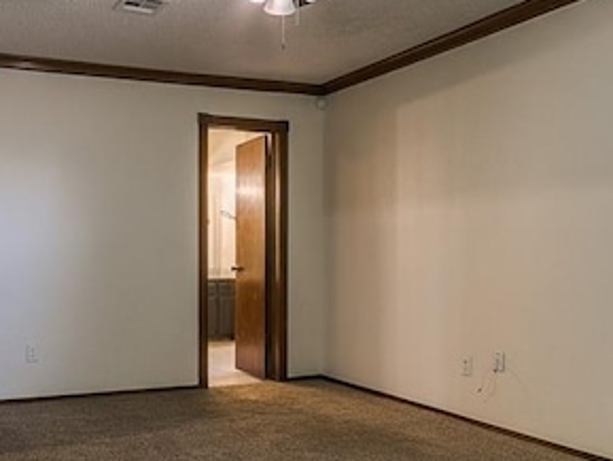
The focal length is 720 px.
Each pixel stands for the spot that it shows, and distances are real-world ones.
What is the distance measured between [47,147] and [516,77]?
10.8 feet

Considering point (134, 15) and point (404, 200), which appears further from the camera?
point (404, 200)

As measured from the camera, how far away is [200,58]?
5350mm

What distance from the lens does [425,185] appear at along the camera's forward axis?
5267mm

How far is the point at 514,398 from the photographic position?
4.49 m

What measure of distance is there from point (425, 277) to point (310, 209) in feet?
4.96

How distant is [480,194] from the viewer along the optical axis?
4.80m

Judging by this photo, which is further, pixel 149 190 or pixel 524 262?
pixel 149 190

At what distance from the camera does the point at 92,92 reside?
215 inches

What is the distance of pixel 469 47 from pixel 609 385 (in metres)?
2.27

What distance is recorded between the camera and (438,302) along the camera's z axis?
511 centimetres

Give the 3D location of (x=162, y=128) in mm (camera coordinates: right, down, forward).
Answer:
(-1178, -821, 5738)

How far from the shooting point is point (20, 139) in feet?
16.9

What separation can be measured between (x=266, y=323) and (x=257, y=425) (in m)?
1.77

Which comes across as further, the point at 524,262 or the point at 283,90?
the point at 283,90

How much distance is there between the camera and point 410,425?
15.3 feet

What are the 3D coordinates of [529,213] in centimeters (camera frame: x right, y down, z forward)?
(128, -10, 444)

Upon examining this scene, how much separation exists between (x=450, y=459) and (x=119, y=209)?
121 inches

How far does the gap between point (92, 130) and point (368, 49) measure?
216 centimetres

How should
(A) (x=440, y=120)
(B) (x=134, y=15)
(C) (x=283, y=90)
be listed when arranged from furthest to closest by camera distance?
(C) (x=283, y=90)
(A) (x=440, y=120)
(B) (x=134, y=15)

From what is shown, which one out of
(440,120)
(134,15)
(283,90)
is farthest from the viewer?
(283,90)

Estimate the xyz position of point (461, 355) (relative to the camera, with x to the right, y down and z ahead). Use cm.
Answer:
(100, 83, 489)

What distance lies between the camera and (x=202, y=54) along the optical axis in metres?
5.23
